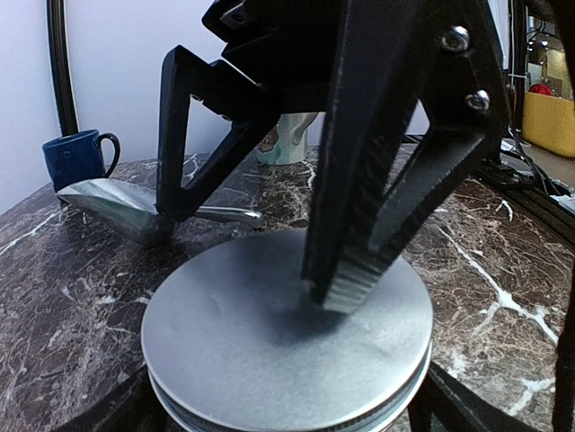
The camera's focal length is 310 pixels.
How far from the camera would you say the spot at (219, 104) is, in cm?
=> around 13.7 cm
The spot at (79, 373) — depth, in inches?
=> around 5.0 in
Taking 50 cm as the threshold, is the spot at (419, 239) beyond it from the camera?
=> no
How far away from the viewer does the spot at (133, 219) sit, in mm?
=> around 217 mm
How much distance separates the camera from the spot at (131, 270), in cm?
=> around 21.7 cm
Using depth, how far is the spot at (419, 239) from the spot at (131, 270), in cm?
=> around 22.8 cm
